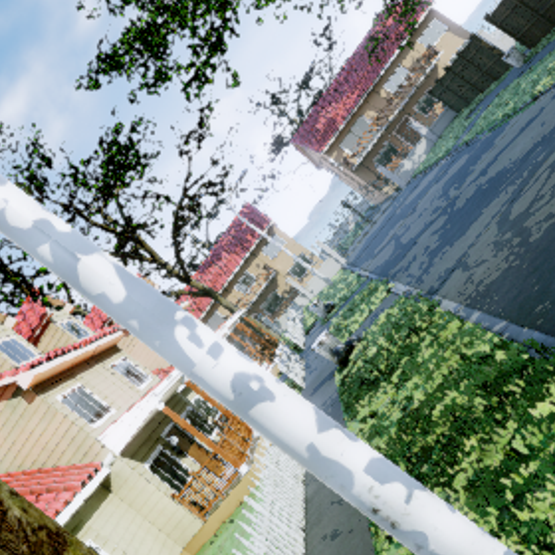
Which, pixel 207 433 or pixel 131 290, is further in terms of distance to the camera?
pixel 207 433

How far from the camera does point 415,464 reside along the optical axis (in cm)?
822

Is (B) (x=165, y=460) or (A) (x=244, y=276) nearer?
(B) (x=165, y=460)

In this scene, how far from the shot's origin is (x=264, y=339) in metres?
35.4

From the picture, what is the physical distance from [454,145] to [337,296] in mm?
9821

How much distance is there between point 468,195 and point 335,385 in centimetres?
765

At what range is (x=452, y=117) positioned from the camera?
48.4 meters

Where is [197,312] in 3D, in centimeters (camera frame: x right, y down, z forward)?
(-774, 334, 5959)

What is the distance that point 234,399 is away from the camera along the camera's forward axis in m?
2.94

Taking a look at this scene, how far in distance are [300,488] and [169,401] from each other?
36.8 ft

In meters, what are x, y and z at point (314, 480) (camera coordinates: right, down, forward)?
(0.63, 3.71, 11.52)

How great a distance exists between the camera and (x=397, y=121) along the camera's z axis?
58488 millimetres

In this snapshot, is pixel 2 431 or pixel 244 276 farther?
pixel 244 276

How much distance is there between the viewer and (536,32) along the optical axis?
107 feet

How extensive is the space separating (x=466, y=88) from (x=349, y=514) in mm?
38525

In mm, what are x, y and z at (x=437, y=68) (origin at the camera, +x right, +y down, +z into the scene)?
(11740, -16034, 58288)

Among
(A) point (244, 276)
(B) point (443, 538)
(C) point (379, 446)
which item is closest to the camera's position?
(B) point (443, 538)

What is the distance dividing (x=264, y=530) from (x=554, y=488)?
4.50 meters

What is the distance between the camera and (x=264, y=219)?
2334 inches

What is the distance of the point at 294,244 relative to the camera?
5908 cm

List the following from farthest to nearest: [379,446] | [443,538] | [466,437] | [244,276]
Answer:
[244,276]
[379,446]
[466,437]
[443,538]

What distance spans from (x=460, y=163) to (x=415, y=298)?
535 inches

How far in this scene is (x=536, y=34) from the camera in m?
32.7
